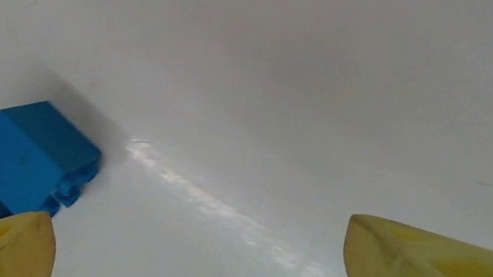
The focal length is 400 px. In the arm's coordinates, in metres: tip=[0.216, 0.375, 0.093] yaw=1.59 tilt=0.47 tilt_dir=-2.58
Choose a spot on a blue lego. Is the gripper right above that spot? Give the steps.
Blue lego: pixel (31, 156)
Spot straight below the gripper: (246, 158)
Offset right in the image ≈ -0.082 m
Offset up in the image ≈ 0.002 m
Image right, in the arm's axes = (cos(yaw), sin(yaw)) = (cos(1.59), sin(1.59)) = (-0.019, 1.000)
Image up, in the arm's axes = (-sin(yaw), cos(yaw)) = (-1.000, -0.019)
Move = offset right · image right + offset up · image up = -0.082 · (-0.019, 1.000) + 0.002 · (-1.000, -0.019) = (0.000, -0.082) m
Target = tip + move = (0.216, 0.375) + (0.000, -0.082) = (0.216, 0.293) m
Distance to move = √(0.000² + (-0.082)²) = 0.082 m
Lined up (within 0.02 m)? 0.082 ≥ 0.02, so no
